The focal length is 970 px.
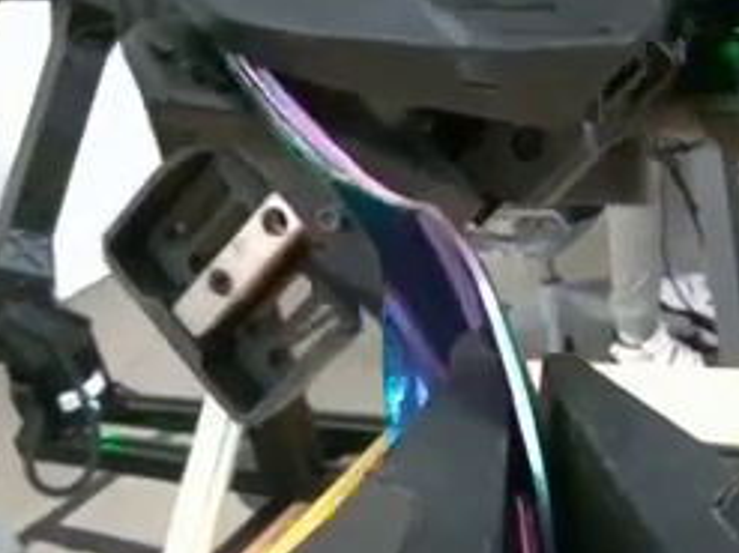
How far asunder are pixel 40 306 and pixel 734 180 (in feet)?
3.84

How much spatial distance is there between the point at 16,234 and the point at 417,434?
68.3 cm

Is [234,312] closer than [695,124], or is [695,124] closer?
[234,312]

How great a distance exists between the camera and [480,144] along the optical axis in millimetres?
181

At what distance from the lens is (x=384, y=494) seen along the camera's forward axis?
0.07 meters

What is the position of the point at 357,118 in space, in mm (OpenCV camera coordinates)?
(-1, -24, 144)

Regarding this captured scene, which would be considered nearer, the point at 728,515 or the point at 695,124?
the point at 728,515

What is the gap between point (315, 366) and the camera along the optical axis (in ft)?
0.71

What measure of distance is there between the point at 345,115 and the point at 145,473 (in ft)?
2.02

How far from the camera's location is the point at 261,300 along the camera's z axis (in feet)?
0.70

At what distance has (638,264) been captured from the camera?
1.90 meters

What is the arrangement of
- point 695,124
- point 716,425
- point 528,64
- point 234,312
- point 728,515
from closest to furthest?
1. point 728,515
2. point 528,64
3. point 234,312
4. point 695,124
5. point 716,425

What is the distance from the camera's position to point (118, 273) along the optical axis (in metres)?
0.22

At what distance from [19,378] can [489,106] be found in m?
0.67

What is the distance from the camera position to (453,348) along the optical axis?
0.343 feet

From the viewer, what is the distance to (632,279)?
75.35 inches

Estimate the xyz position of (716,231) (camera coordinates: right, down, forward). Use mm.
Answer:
(583, -76, 1582)

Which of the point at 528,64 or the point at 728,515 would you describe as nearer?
the point at 728,515

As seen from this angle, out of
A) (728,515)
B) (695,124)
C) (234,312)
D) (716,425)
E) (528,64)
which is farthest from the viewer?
(716,425)

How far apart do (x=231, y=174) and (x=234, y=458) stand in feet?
1.28

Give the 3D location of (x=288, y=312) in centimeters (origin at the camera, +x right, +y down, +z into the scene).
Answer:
(-1.7, 0.8, 21.5)

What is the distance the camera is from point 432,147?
0.16 metres

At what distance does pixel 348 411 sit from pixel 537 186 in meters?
0.44
